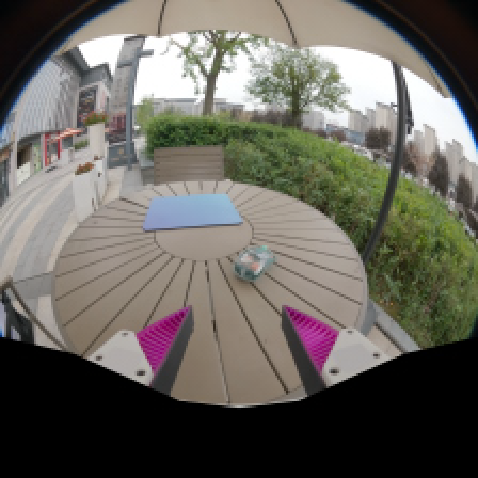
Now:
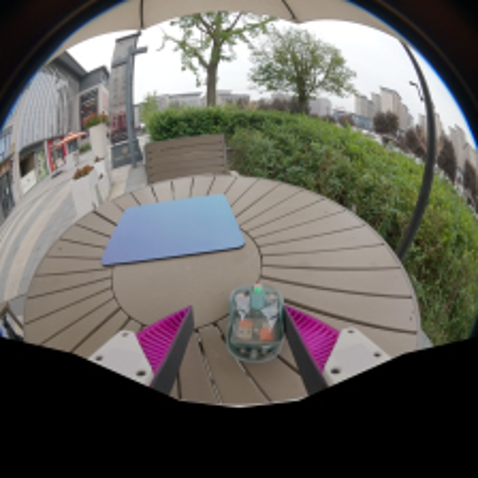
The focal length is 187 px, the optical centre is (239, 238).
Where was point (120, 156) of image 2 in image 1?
[116, 157]
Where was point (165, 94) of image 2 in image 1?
[161, 98]
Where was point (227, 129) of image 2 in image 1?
[220, 139]
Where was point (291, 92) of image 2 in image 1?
[285, 106]
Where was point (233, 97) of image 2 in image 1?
[227, 105]
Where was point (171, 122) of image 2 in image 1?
[170, 129]
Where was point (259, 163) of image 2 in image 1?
[249, 173]
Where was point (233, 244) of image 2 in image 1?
[234, 220]
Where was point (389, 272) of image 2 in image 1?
[339, 245]
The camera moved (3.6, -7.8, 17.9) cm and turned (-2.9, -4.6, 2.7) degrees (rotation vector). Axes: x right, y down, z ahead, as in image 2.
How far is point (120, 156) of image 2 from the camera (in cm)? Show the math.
Match in image 1: (116, 157)
Lens distortion: too large to triangulate
Estimated depth ≈ 385.4 cm
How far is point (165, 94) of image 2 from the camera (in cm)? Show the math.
Match in image 1: (161, 98)
Lens distortion: too large to triangulate
Estimated depth ≈ 362.1 cm
